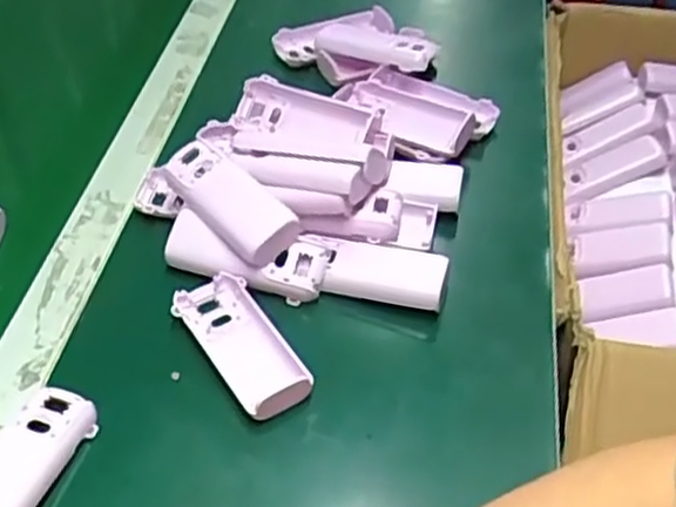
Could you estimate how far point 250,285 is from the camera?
0.519 meters

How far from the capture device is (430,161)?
0.603 metres

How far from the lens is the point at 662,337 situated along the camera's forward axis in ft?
1.977

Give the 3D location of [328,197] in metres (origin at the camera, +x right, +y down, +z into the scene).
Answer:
(-0.007, -0.036, 0.528)

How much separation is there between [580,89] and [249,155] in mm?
411

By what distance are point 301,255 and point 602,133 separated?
0.381m

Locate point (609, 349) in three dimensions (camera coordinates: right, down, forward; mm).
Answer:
(171, 60, 516)

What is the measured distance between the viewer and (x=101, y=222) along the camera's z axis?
0.572m

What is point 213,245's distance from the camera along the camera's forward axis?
52.4 centimetres

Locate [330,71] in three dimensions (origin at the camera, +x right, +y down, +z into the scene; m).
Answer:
(-0.007, -0.156, 0.696)

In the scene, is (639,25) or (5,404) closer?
(5,404)

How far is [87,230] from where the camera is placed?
56.6 centimetres

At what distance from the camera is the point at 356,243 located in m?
0.540

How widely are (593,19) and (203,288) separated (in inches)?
19.15

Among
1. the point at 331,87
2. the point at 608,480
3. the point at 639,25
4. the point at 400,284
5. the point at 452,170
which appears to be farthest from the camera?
the point at 639,25

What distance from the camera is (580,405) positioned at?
517 millimetres

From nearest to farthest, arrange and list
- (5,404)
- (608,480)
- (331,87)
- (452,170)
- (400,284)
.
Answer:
(608,480), (5,404), (400,284), (452,170), (331,87)

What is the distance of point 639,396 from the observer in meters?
0.507

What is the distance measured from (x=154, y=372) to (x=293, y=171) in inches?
6.22

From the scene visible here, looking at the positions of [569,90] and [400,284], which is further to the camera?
[569,90]

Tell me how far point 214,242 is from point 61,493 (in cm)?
17.8

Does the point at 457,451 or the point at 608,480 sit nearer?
the point at 608,480

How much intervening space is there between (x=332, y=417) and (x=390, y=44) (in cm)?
35.5
